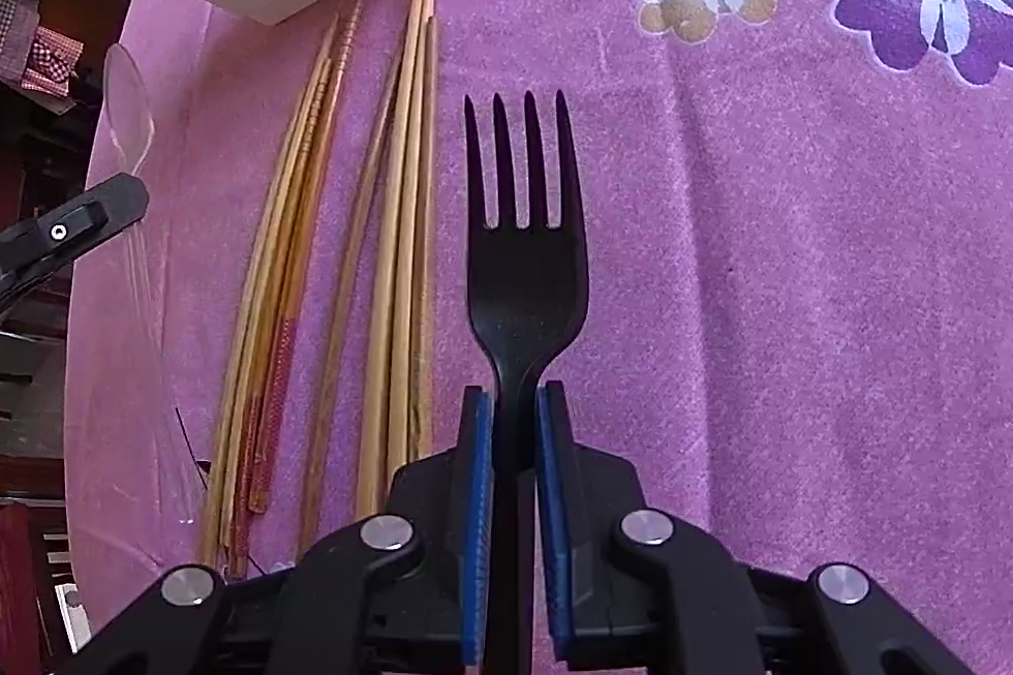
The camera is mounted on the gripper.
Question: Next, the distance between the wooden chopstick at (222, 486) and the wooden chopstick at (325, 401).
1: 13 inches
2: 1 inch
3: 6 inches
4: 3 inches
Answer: 4: 3 inches

